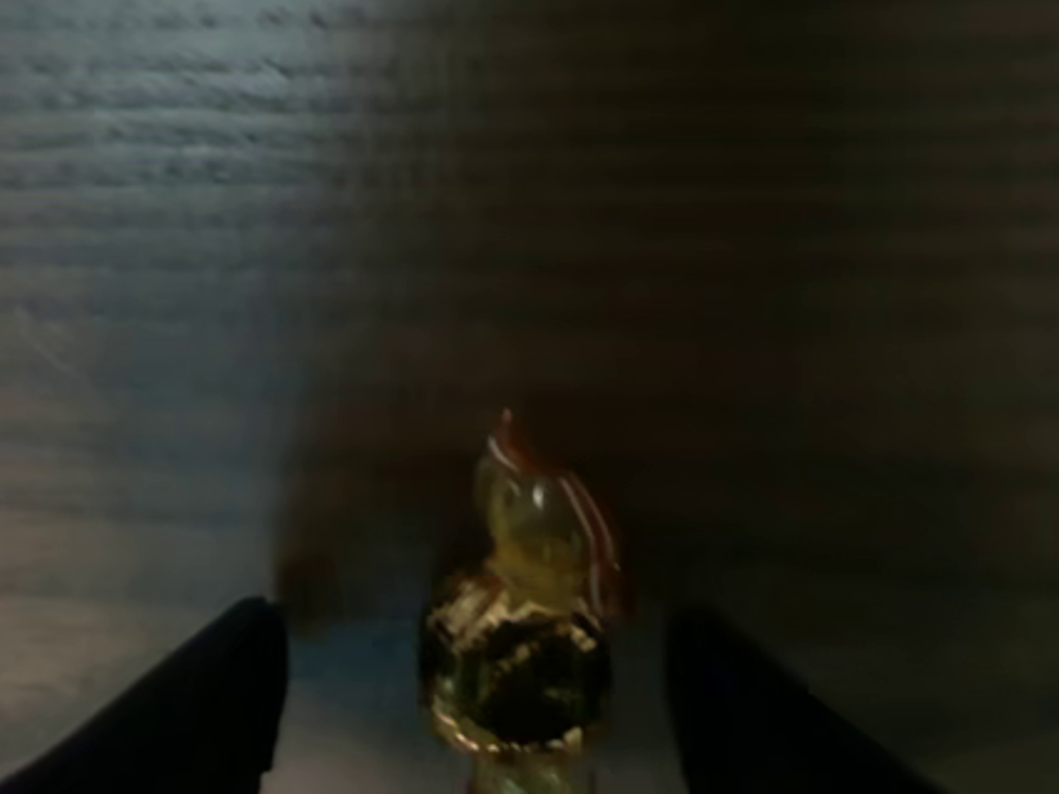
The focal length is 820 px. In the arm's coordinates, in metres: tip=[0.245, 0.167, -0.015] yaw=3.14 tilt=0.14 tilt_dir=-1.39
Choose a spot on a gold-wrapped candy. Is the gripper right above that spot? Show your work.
Gold-wrapped candy: at (529, 584)
Going straight down, the gripper lands at: (489, 604)
Error right in the image ≈ 0.005 m
Error up in the image ≈ 0.013 m
Image right, in the arm's axes = (cos(yaw), sin(yaw)) = (cos(3.14), sin(3.14)) = (-1.000, 0.002)
Image up, in the arm's axes = (-sin(yaw), cos(yaw)) = (-0.002, -1.000)
Move = error right · image right + error up · image up = 0.005 · (-1.000, 0.002) + 0.013 · (-0.002, -1.000) = (-0.005, -0.013) m
Goal = tip + move = (0.245, 0.167) + (-0.005, -0.013) = (0.240, 0.154) m
Distance to move = √((-0.005)² + (-0.013)²) = 0.014 m
Lined up (within 0.02 m)? 0.014 < 0.02, so yes
